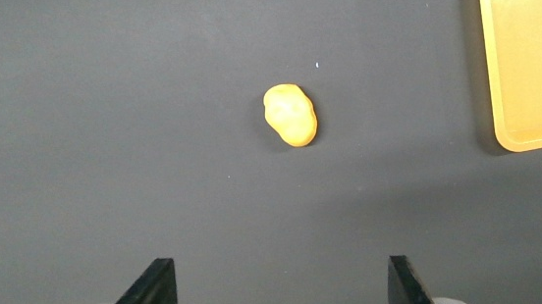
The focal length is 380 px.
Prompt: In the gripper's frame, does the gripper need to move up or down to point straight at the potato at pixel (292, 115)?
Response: up

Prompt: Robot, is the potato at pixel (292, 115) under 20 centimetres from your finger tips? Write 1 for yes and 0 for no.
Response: 0

